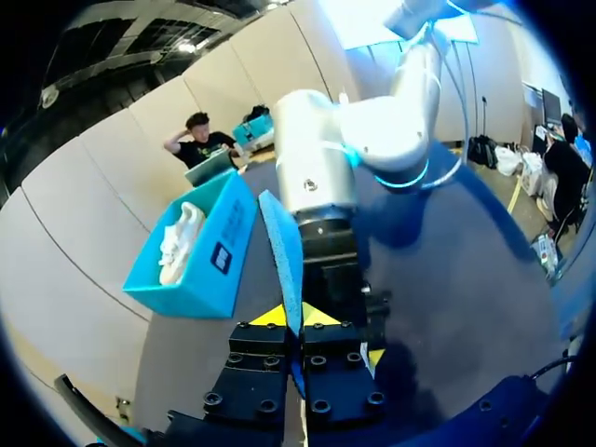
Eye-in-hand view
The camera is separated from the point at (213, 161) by 50.9 inches.
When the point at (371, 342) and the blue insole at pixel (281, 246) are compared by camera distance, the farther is the point at (371, 342).
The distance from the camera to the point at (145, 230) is 60.8 inches.
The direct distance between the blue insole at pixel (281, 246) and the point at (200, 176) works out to 57.6 inches.
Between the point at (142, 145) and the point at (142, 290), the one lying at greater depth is the point at (142, 145).
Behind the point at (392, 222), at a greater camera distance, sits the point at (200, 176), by 37.2 inches.
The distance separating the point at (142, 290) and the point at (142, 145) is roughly 81.1 inches.
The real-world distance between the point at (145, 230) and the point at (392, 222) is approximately 81.0 inches.
